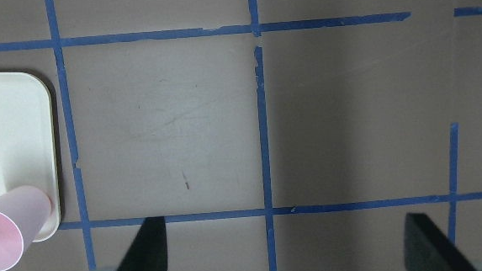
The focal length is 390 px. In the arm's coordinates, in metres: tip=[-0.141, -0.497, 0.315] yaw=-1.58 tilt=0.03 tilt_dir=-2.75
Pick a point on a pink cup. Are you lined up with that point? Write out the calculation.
Pink cup: at (16, 215)
Where the gripper would land: (261, 92)
Gap right in the image ≈ -0.275 m
Gap up in the image ≈ -0.120 m
Image right, in the arm's axes = (cos(yaw), sin(yaw)) = (cos(-1.58), sin(-1.58)) = (-0.009, -1.000)
Image up, in the arm's axes = (-sin(yaw), cos(yaw)) = (1.000, -0.009)
Move = gap right × image right + gap up × image up = -0.275 × (-0.009, -1.000) + (-0.120) × (1.000, -0.009) = (-0.118, 0.276) m
Target = tip + move = (-0.141, -0.497) + (-0.118, 0.276) = (-0.259, -0.221) m
Distance to move = √((-0.118)² + 0.276²) = 0.300 m
Lined up (within 0.02 m)? 0.300 ≥ 0.02, so no
